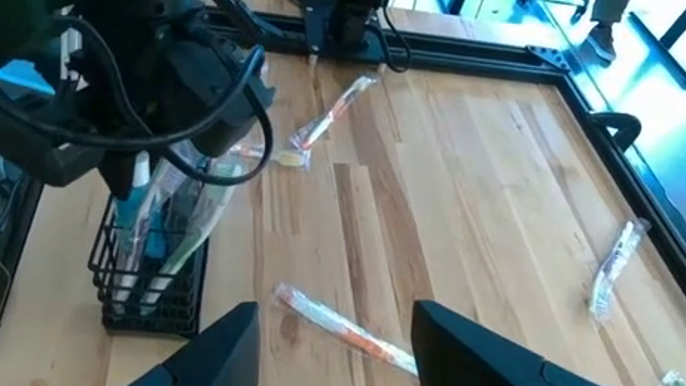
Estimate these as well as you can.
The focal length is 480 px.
When handing tools across in bottom-to-top image order, which of the wrapper @ (313, 310) or the white cap @ (142, 169) passes over first? the wrapper
If I drag the wrapper @ (313, 310) straight toward the white cap @ (142, 169), which way does it move in the image, right or left? left
In the horizontal range covered by the wrapper @ (313, 310) and the white cap @ (142, 169), is the wrapper @ (313, 310) at the left or right end? right
Which of the wrapper @ (313, 310) or the white cap @ (142, 169) has the larger y coordinate if y increases downward in the image? the wrapper
